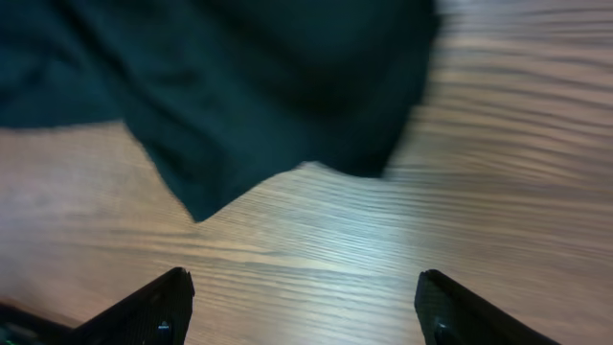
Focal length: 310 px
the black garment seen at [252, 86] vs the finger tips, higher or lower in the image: higher
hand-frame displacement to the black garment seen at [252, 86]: left 3.4 centimeters; up 3.7 centimeters; forward 13.3 centimeters
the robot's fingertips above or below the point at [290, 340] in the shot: above
